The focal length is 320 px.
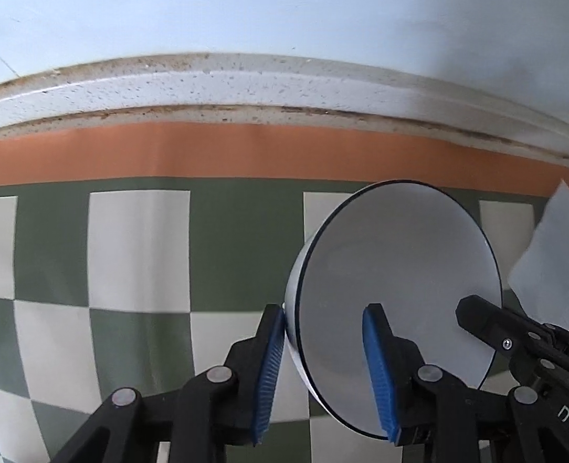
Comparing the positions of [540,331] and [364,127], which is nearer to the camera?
[540,331]

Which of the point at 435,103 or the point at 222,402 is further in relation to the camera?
the point at 435,103

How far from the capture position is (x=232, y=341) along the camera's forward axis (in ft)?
0.665

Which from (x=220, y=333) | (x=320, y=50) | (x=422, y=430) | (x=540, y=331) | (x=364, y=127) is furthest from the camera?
(x=364, y=127)

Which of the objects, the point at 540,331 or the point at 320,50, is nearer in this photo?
the point at 540,331

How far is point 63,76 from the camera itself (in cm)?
16.5

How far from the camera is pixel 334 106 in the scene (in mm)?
220

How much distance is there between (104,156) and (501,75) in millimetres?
295

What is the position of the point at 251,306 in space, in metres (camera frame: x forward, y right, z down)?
(0.207, -0.022, 0.049)

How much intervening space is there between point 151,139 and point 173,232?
68 millimetres

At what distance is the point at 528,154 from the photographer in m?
0.254

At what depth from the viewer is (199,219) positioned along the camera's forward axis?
208 mm

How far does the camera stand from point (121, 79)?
0.170 m

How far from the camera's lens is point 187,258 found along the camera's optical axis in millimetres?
204

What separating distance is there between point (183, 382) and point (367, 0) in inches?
10.01

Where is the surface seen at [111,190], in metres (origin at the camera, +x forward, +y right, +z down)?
(0.201, -0.122, -0.028)

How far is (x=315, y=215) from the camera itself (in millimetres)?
218

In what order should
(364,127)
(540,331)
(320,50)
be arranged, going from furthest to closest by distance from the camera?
(364,127) > (320,50) > (540,331)

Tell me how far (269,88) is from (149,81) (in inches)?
3.14

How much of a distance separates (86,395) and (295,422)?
158 mm

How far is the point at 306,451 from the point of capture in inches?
7.87

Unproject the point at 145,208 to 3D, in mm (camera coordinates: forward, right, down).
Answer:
(203, -94, -15)

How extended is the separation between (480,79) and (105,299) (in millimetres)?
311
